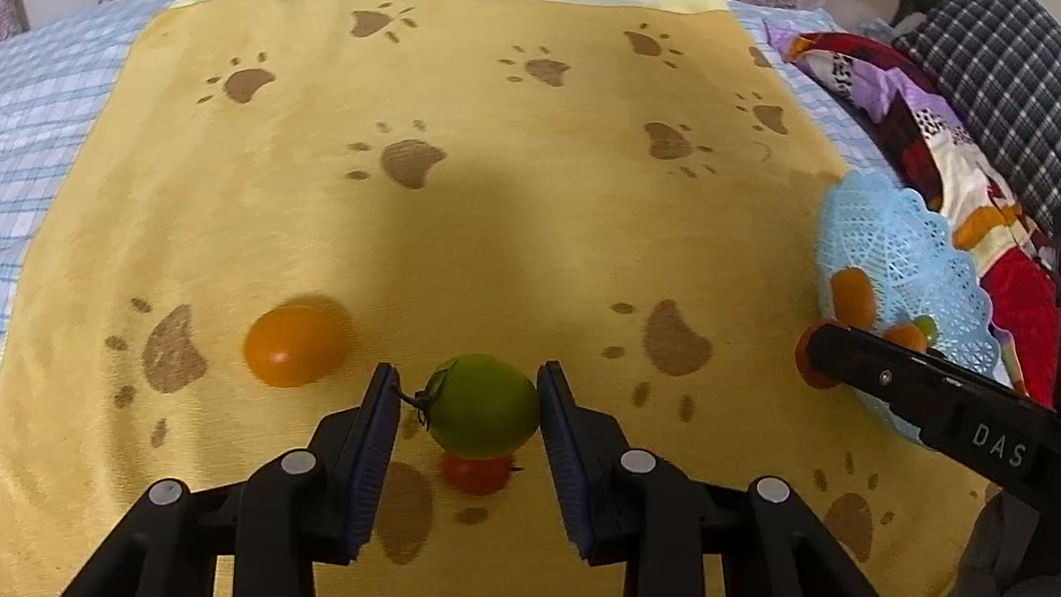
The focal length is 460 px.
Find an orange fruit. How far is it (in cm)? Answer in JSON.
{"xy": [295, 346], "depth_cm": 17.5}
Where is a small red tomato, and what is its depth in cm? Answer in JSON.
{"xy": [474, 472], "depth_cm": 16.5}
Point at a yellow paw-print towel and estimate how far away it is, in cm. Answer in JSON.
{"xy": [473, 182], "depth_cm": 27.1}
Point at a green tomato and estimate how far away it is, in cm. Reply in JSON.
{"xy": [482, 404], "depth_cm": 10.6}
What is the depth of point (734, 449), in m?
0.187
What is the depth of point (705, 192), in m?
0.287
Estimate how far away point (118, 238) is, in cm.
20.5
